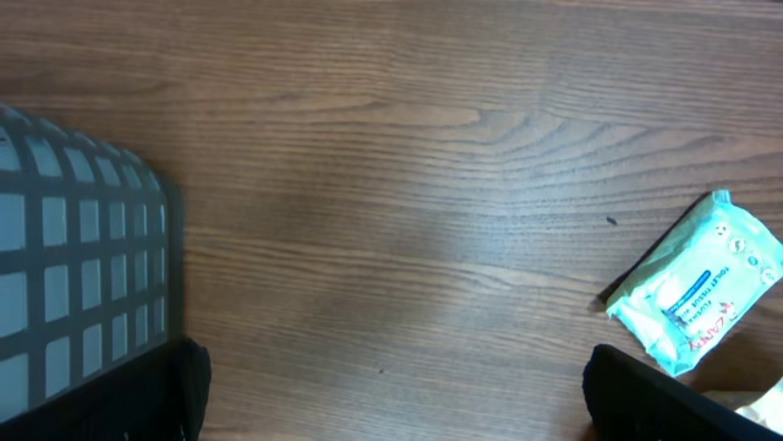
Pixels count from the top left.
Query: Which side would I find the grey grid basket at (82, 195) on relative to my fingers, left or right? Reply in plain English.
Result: With respect to the fingers, the grey grid basket is located on the left.
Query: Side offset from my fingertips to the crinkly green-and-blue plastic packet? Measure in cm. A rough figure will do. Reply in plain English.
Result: The left-right offset of the crinkly green-and-blue plastic packet with respect to the end effector is 22 cm to the right.
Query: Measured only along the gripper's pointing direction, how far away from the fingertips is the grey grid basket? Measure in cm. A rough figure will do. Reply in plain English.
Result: Measured along the approach axis, the fingertips are short of the grey grid basket by 12 cm.
